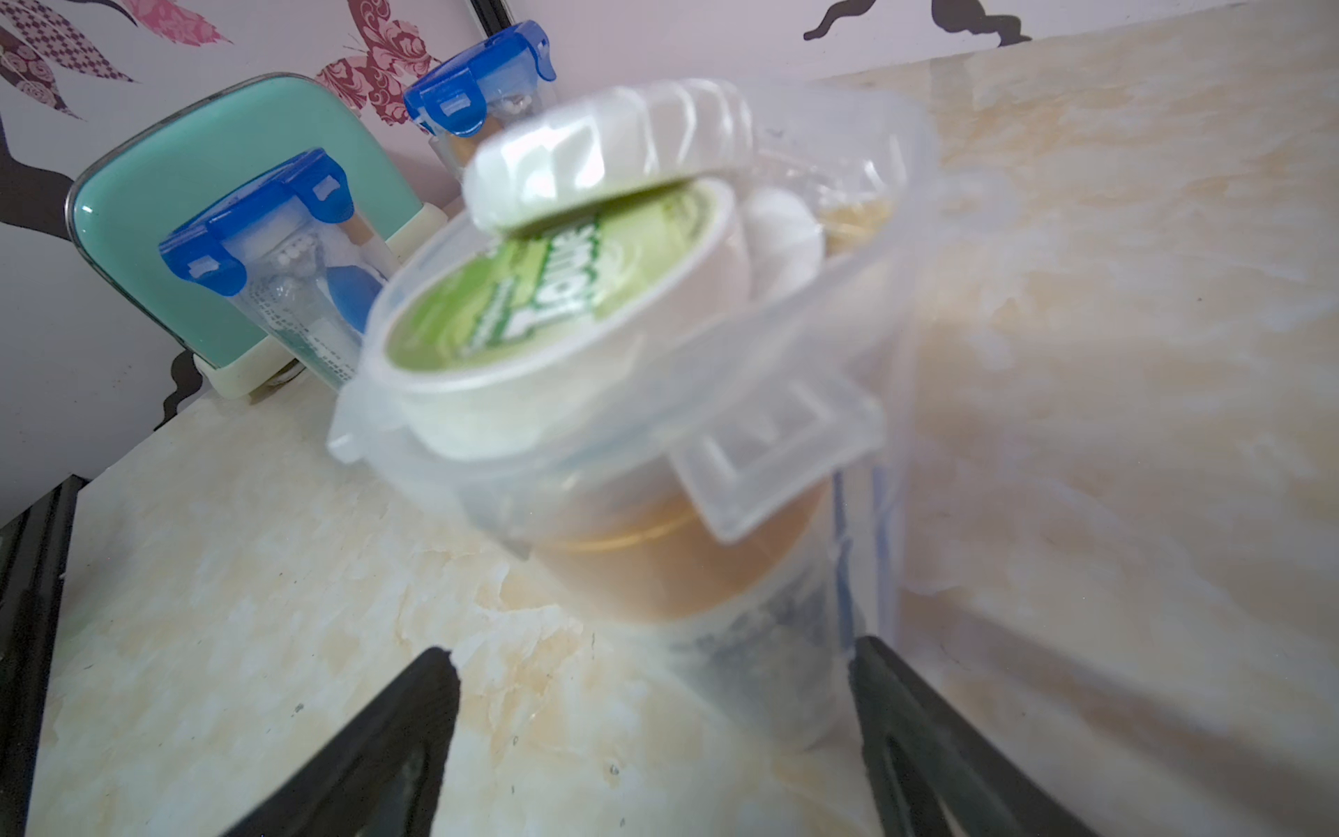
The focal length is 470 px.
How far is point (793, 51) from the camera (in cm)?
49.8
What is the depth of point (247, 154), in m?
0.411
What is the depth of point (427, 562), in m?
0.237
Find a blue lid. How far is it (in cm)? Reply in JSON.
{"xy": [448, 97], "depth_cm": 25.7}
